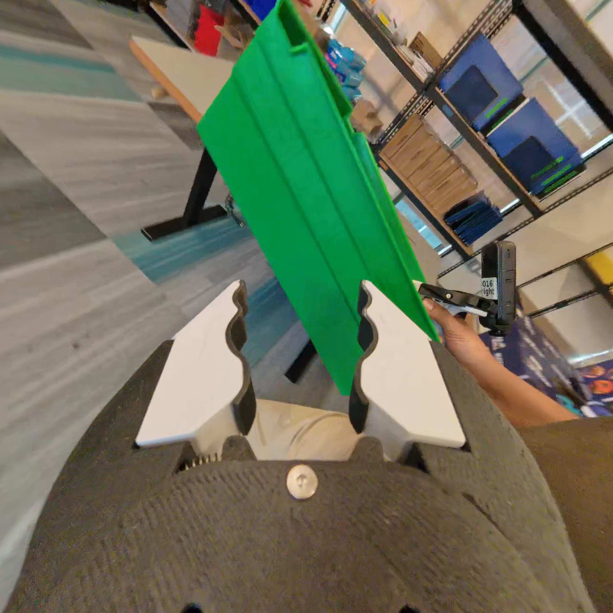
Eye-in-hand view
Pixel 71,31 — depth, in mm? about 1750 mm
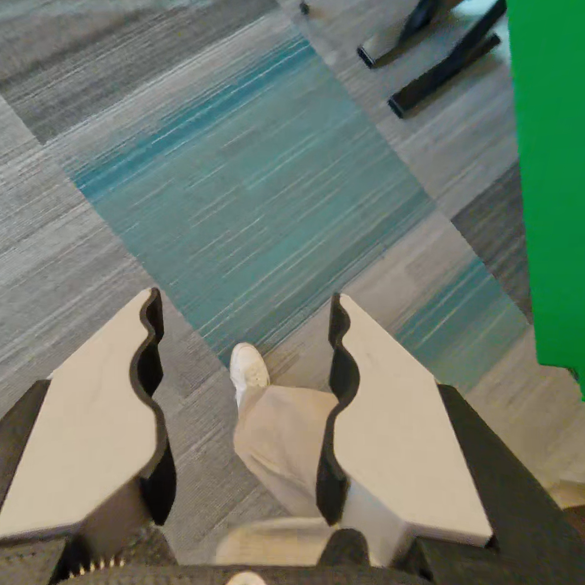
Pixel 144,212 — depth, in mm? about 1130 mm
